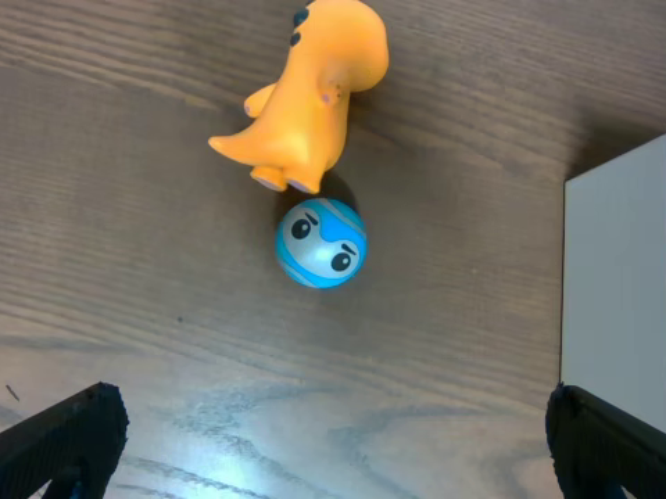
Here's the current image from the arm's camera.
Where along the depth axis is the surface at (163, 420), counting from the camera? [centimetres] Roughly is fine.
30 cm.
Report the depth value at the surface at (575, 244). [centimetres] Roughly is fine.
33 cm.
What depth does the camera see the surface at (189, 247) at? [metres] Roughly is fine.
0.32 m.
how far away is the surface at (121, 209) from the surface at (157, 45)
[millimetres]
129 mm.
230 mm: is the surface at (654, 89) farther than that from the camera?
Yep.
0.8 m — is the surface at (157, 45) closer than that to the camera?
Yep.
